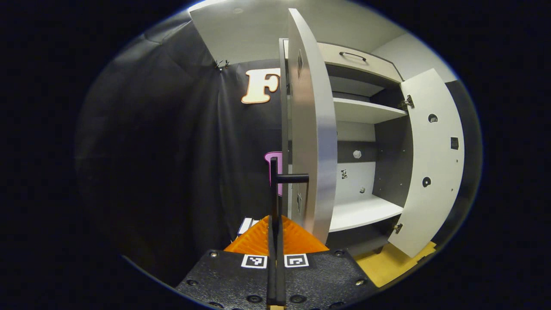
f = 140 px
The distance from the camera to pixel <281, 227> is 10.6cm.
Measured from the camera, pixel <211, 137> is 70.8cm away.
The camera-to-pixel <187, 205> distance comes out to 47.0cm.
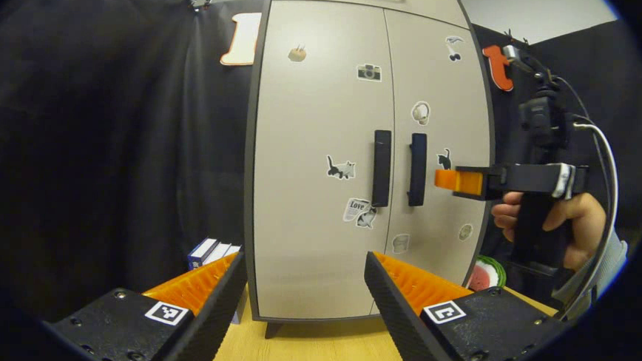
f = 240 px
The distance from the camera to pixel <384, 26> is 38.1cm.
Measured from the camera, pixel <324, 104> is 38.5cm away.
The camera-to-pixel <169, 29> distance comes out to 53.2cm.
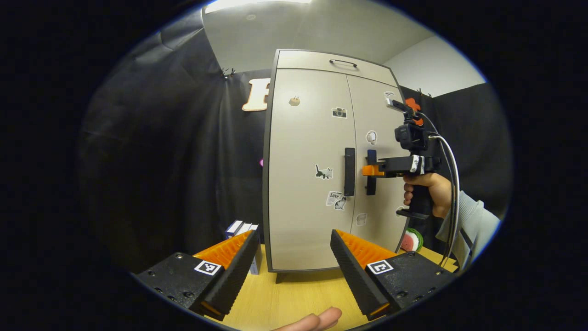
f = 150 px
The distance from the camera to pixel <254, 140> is 84.2cm.
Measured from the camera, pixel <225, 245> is 10.0cm away.
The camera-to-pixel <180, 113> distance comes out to 43.3cm.
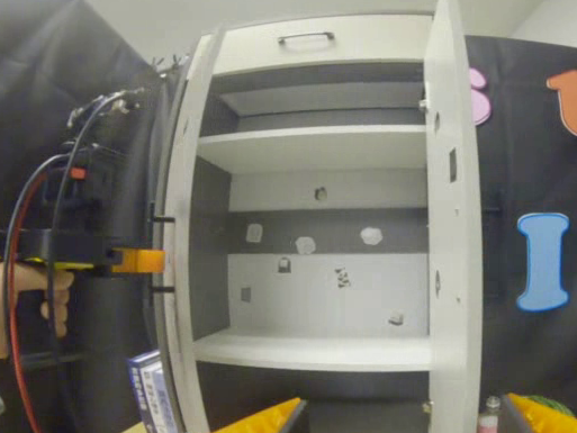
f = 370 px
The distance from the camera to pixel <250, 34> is 67.9cm.
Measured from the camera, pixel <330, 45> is 63.9cm away.
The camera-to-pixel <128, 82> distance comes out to 99.2cm.
